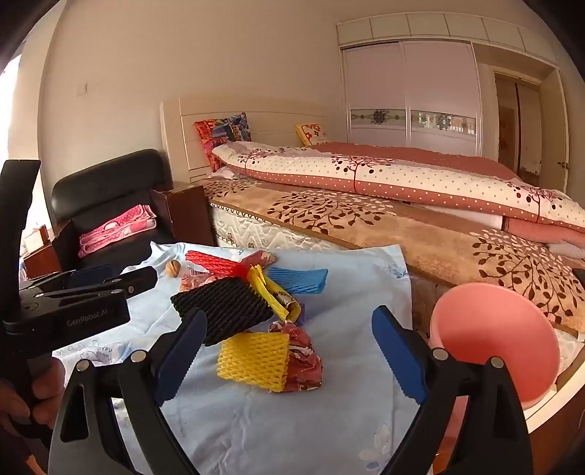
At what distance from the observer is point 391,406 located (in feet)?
0.515

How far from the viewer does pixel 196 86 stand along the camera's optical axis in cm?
122.7

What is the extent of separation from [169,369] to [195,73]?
72.93 inches

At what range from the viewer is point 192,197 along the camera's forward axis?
88.3 cm

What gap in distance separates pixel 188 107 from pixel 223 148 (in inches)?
17.72

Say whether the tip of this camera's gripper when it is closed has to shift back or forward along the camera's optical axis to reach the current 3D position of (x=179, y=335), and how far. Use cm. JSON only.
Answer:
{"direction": "back", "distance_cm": 4.9}

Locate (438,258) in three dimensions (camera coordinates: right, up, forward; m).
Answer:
(0.302, -0.021, 0.390)

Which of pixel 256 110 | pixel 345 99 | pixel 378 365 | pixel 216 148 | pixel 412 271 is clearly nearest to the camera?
pixel 378 365

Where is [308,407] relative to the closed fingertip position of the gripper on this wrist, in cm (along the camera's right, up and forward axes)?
(1.6, -11.8, 4.8)

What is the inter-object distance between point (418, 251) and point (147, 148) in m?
1.593

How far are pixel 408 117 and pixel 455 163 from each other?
55.95 inches

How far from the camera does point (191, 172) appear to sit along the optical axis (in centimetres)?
135.3

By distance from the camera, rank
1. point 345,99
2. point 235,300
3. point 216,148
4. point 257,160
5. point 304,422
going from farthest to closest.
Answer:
1. point 345,99
2. point 216,148
3. point 257,160
4. point 235,300
5. point 304,422

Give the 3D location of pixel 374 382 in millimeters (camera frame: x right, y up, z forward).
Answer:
(85, -137, 189)

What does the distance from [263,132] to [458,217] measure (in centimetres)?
159.7

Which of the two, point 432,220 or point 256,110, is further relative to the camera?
point 256,110

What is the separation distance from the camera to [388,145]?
2.353 metres

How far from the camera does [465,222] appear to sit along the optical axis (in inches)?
18.91

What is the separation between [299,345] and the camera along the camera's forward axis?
8.63 inches

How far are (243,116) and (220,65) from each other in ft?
1.771

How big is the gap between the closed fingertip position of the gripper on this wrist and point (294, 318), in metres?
0.124

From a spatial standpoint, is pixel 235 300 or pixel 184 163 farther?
pixel 184 163

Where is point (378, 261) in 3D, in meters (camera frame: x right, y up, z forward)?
(0.163, -0.025, 0.394)

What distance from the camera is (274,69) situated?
1.610m

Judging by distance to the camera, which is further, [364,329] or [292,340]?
[364,329]

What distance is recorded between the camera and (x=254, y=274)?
11.05 inches

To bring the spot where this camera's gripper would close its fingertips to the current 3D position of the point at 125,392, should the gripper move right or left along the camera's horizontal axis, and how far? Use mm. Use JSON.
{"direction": "left", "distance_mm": 55}
